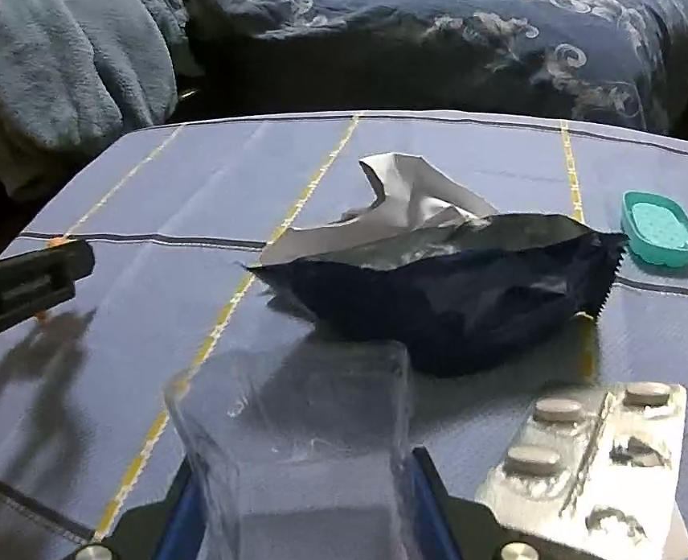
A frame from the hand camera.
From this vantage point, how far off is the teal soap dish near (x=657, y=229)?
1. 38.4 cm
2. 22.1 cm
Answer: 2. 22.1 cm
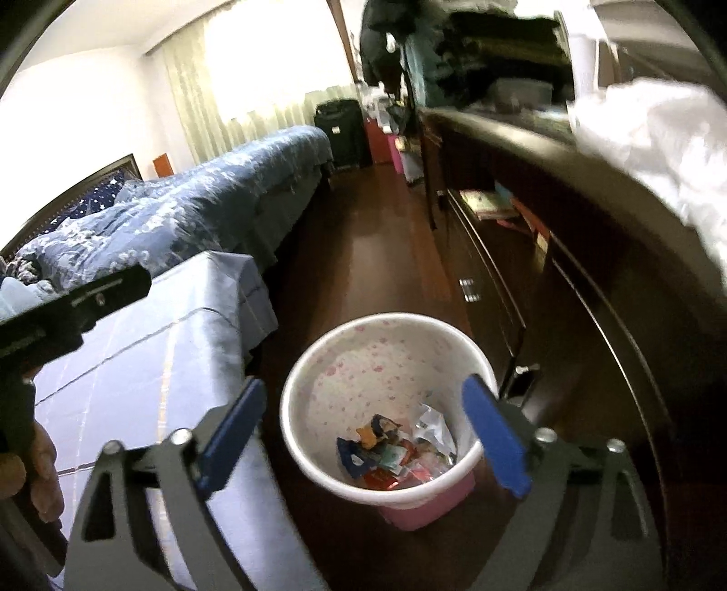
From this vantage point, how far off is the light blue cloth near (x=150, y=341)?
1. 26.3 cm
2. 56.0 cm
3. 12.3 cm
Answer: 1. 26.3 cm
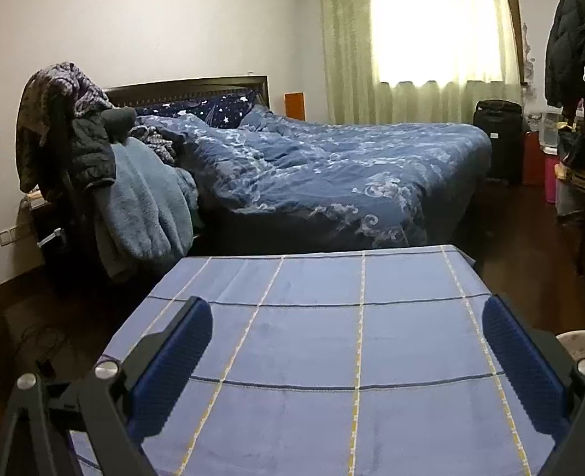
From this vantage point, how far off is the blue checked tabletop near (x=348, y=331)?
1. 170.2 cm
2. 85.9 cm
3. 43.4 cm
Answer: 3. 43.4 cm
